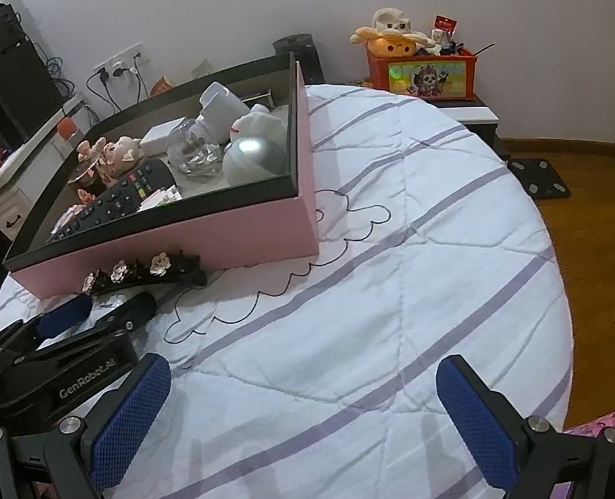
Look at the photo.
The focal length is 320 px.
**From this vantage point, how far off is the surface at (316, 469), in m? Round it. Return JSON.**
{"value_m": 0.11}

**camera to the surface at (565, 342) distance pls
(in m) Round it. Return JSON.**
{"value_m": 0.12}

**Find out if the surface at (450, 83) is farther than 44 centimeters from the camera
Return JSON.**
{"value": true}

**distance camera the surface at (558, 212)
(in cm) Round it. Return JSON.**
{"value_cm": 99}

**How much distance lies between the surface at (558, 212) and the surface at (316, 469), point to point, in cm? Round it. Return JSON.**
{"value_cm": 137}

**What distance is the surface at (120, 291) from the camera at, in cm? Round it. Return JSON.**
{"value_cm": 19}

